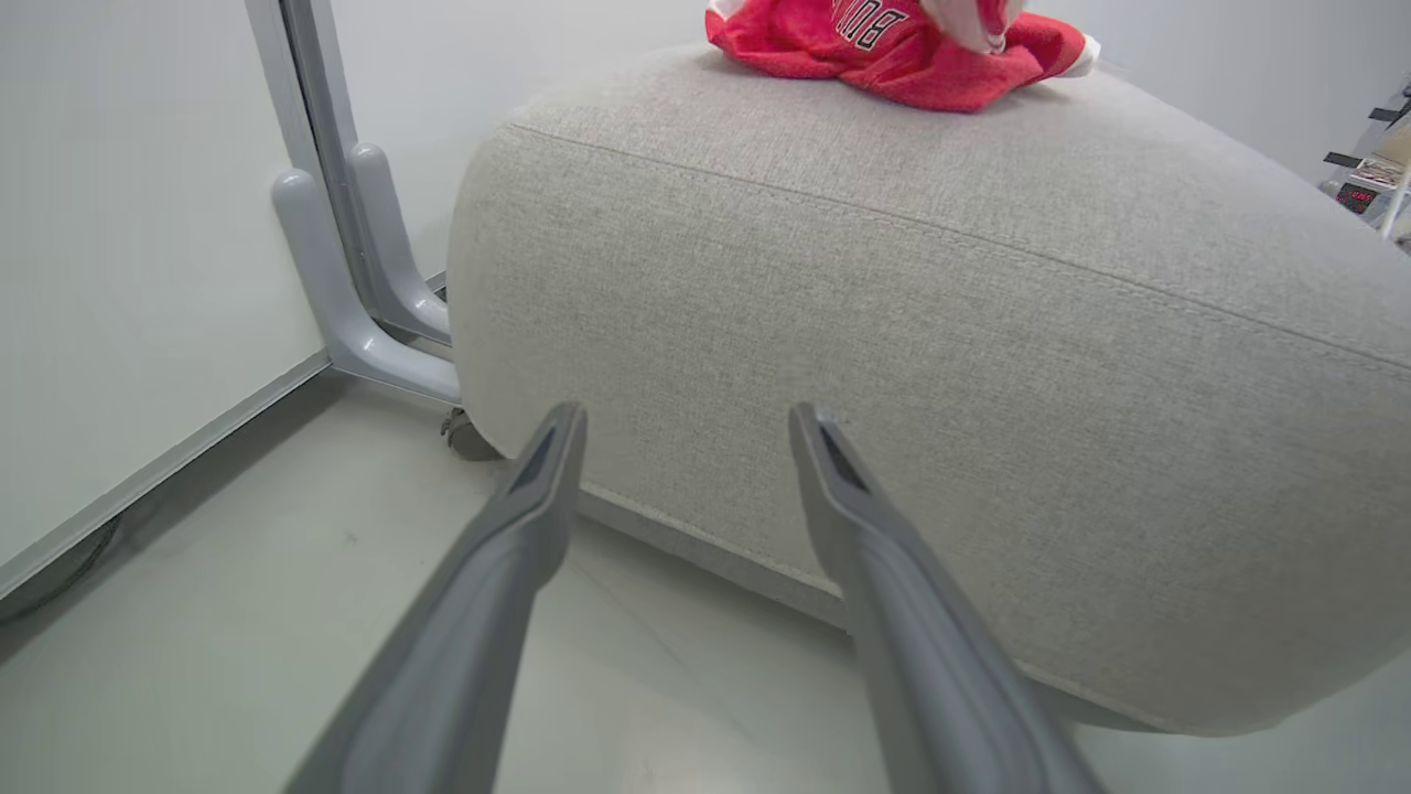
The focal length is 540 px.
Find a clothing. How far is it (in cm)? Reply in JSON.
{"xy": [869, 42], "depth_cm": 28.4}
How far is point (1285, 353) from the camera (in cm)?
19.2
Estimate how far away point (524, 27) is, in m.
0.628
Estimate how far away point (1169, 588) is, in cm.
23.1
